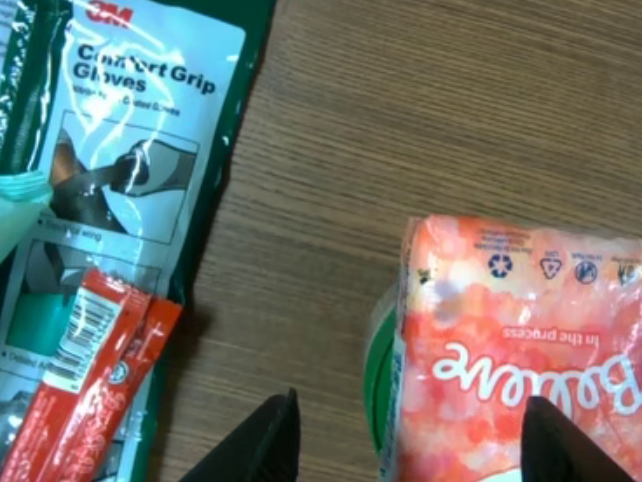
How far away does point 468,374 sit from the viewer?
0.361ft

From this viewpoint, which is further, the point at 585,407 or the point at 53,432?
the point at 53,432

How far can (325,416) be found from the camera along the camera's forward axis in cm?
22.3

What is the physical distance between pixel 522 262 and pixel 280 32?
15.7 centimetres

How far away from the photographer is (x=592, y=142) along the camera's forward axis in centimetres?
21.6

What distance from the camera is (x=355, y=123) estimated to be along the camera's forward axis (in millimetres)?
223

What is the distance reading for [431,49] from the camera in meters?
0.221

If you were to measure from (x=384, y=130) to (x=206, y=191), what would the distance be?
0.236 ft

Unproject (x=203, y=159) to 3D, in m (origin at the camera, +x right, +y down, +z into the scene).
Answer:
(-0.042, -0.030, 0.218)

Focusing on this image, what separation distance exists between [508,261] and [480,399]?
0.091ft

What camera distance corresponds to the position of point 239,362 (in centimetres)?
22.5

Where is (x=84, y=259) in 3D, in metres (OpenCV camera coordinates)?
(-0.082, 0.006, 0.216)

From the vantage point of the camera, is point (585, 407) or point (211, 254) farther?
point (211, 254)

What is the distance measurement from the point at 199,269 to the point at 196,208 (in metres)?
0.024

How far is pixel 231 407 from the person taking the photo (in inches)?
8.87

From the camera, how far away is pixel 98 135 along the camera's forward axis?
0.712 ft

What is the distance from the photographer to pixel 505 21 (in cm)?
21.9

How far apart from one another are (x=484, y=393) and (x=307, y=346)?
0.120 meters

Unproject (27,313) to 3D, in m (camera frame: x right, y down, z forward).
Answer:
(-0.103, 0.025, 0.221)

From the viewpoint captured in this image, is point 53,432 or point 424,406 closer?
point 424,406

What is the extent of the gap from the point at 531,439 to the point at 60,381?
0.169 metres
